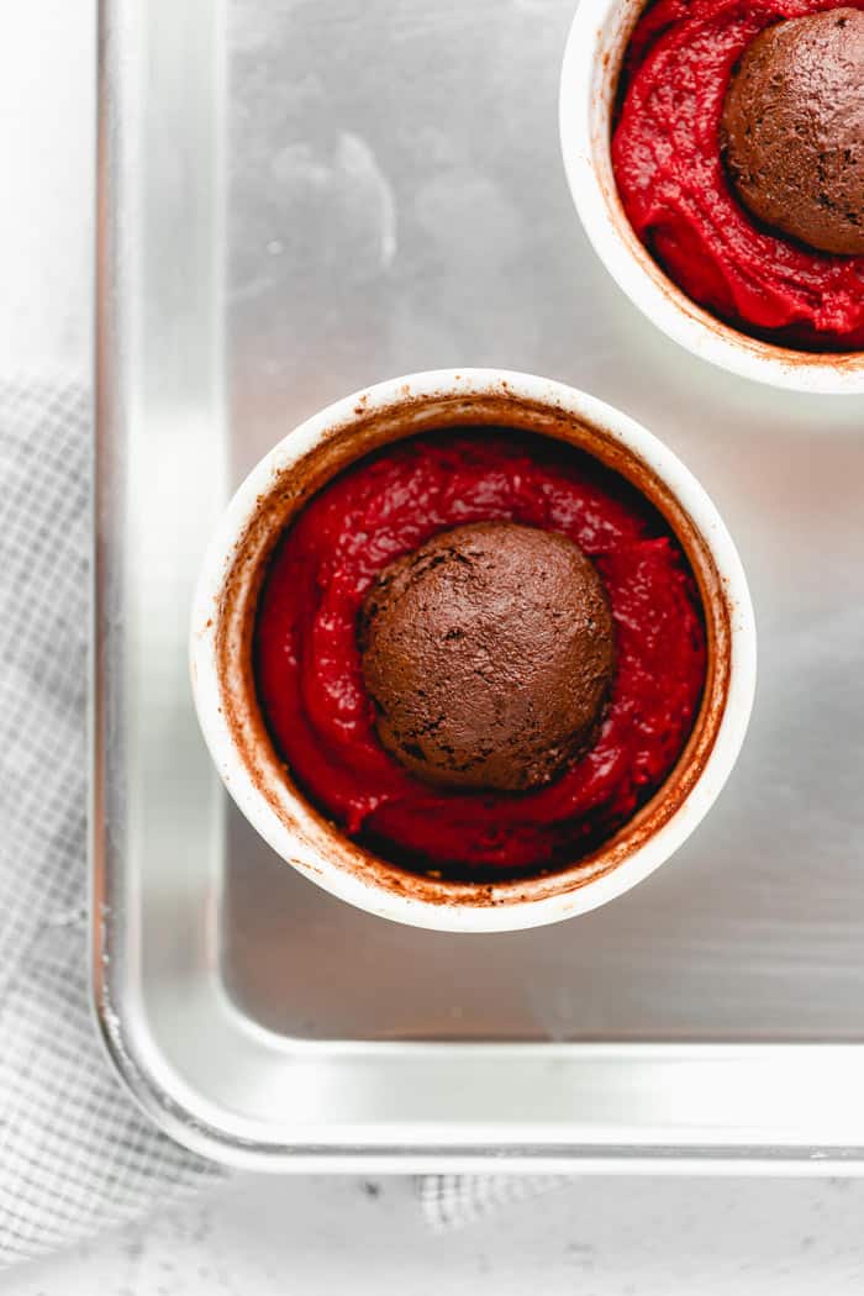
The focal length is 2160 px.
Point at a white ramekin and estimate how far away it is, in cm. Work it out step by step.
Position in the image: (237, 626)
Edges: (241, 486), (696, 825)
Apparent span = √((696 − 241)² + (825 − 486)²) = 567 px
Real span ≈ 9.1 cm
Depth = focal length × real span ÷ apparent span = 2160 × 9.1 ÷ 567 = 34.7 cm
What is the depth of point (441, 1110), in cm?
38.9
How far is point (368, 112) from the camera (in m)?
0.40
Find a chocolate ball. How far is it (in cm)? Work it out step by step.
Position in the image: (489, 657)
Edges: (463, 786), (512, 522)
Apparent span = √((512 − 463)² + (786 − 522)²) = 269 px
Real span ≈ 4.3 cm
Depth = focal length × real span ÷ apparent span = 2160 × 4.3 ÷ 269 = 34.5 cm
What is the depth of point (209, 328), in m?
0.40
